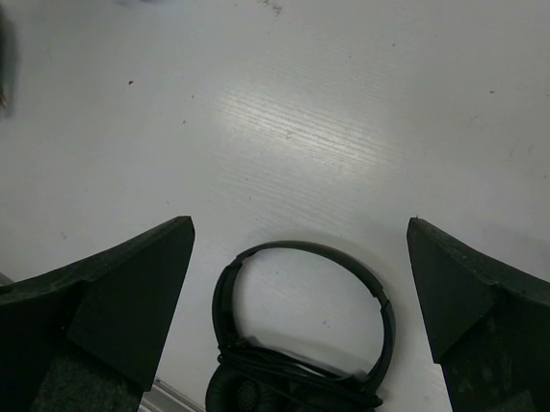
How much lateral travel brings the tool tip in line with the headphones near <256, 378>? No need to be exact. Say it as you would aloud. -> Left by forty millimetres
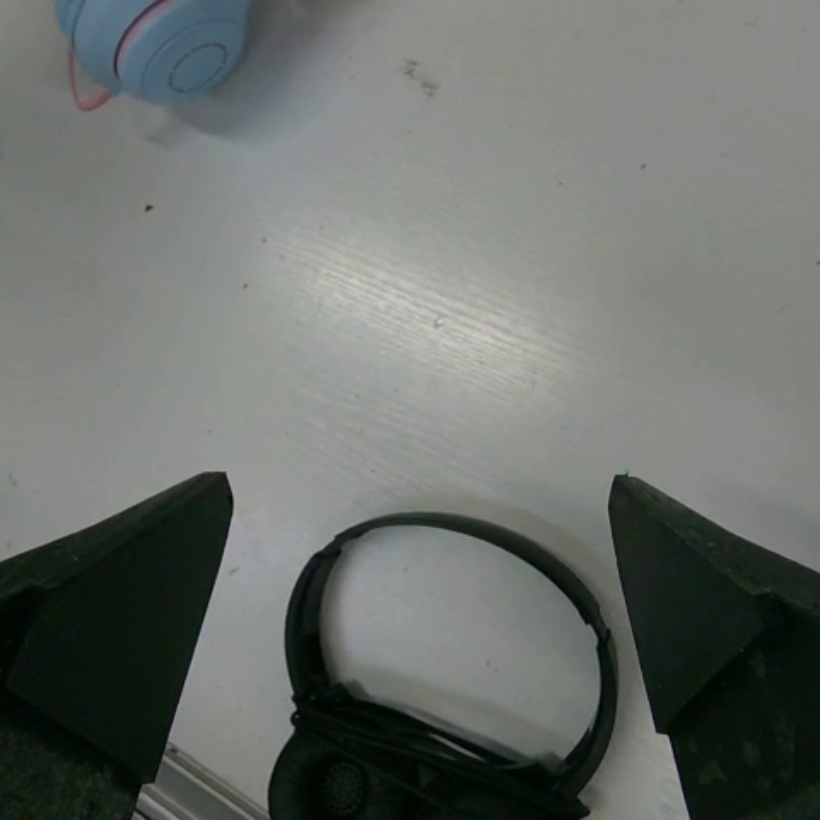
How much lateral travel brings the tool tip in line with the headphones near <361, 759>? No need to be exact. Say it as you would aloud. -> Left by thirty-one millimetres
